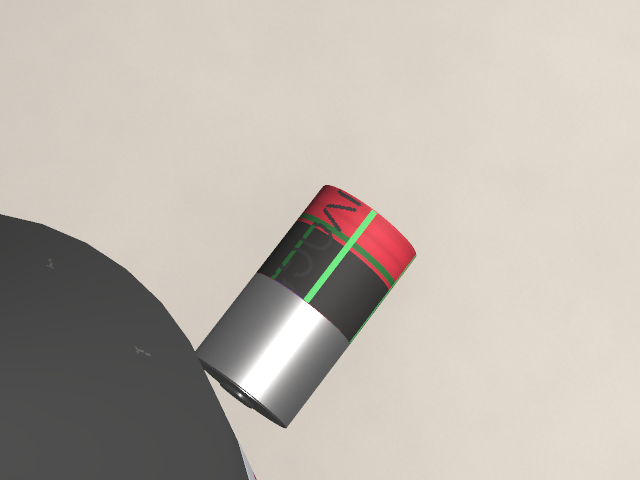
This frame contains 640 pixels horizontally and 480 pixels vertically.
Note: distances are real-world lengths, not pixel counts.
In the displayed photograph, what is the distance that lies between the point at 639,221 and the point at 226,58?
0.131 meters

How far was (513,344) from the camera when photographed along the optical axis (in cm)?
51.0

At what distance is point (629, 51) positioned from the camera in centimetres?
52.9

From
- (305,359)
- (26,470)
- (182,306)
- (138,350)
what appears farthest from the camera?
(182,306)

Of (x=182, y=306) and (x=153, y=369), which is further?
(x=182, y=306)

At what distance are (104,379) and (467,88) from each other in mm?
295

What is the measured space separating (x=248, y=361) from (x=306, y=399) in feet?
0.074

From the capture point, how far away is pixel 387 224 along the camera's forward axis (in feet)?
1.592

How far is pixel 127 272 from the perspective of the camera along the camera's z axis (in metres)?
0.277

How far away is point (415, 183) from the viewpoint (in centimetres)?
52.1

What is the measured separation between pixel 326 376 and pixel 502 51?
0.111 meters

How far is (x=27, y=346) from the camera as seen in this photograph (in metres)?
0.239

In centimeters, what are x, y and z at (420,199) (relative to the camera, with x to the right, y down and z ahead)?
(2.9, -1.2, 52.0)

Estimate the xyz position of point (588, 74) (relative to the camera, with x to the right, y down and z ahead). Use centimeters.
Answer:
(8.0, -4.9, 52.8)

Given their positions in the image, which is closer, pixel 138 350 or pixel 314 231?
pixel 138 350

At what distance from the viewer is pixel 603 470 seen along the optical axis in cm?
50.2

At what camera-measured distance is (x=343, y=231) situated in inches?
19.05
